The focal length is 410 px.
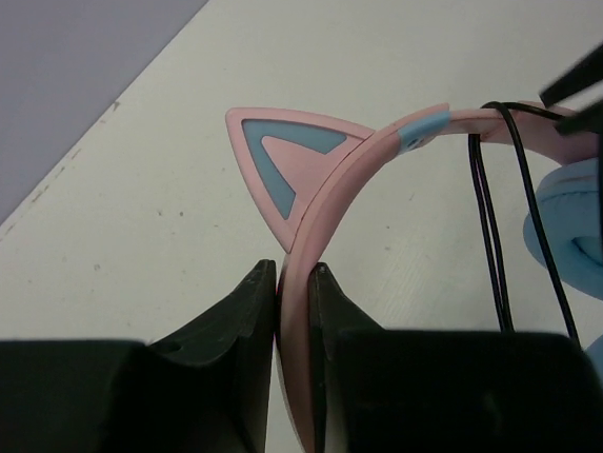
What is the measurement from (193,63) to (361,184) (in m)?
0.510

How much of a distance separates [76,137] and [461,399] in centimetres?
61.4

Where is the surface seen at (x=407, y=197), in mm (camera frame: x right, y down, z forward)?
(109, -30, 420)

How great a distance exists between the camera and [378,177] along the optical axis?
437 millimetres

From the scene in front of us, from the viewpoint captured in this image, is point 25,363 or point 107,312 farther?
point 107,312

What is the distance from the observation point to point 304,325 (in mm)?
123

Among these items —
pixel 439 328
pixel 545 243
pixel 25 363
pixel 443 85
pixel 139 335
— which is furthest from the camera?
pixel 443 85

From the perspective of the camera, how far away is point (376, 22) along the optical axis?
1.781 ft

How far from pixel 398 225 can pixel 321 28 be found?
1.033 ft

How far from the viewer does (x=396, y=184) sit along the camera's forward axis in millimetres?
429

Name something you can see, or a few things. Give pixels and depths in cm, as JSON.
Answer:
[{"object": "headband", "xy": [384, 144], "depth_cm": 14.4}]

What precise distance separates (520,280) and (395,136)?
0.283 metres

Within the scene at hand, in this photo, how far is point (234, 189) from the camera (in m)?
0.465

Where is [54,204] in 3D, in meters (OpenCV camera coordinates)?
(-0.304, -0.026, 0.505)

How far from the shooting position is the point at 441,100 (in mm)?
466

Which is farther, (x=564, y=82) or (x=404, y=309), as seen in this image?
(x=404, y=309)

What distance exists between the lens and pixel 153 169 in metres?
0.501

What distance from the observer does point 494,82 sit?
46.4 cm
